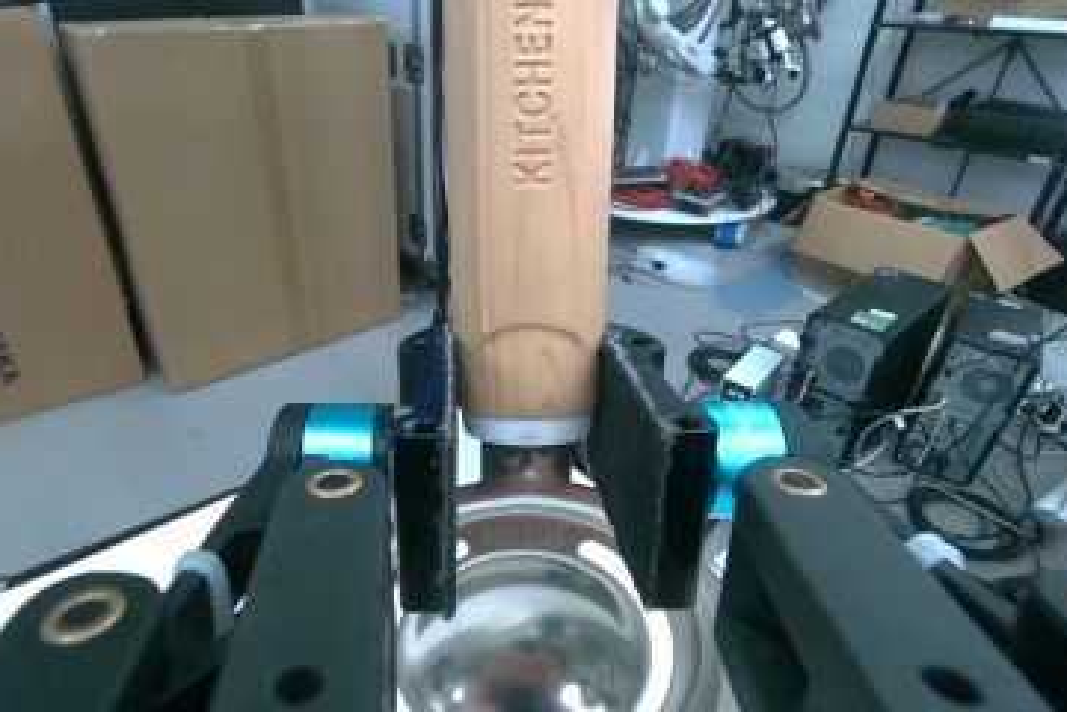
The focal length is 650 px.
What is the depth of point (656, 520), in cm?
7.7
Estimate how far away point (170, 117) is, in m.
1.439
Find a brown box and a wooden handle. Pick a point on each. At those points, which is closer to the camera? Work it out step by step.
Brown box: at (238, 105), depth ≈ 151.6 cm
Wooden handle: at (532, 48), depth ≈ 8.8 cm
Compare the depths: 8.8 < 151.6
Closer to the camera: wooden handle
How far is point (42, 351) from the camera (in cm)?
157.0
